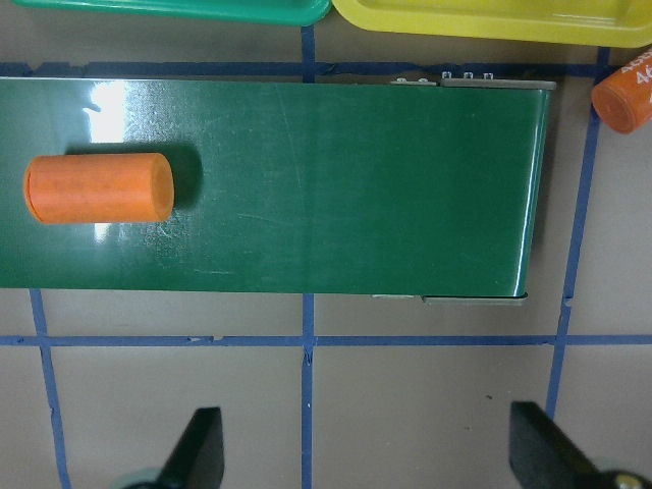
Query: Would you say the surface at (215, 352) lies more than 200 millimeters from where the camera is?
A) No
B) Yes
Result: B
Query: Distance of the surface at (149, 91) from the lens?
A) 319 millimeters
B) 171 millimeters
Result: A
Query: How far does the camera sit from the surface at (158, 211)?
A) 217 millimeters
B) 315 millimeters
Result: B
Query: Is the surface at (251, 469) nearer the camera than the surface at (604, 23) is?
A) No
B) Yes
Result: A
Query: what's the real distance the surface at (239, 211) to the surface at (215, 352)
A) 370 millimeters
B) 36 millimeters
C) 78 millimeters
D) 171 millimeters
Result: D
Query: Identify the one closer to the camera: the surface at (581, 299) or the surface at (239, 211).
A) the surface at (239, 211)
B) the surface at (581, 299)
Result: A
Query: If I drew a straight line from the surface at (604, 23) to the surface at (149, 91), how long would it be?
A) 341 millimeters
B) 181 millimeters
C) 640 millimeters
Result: A
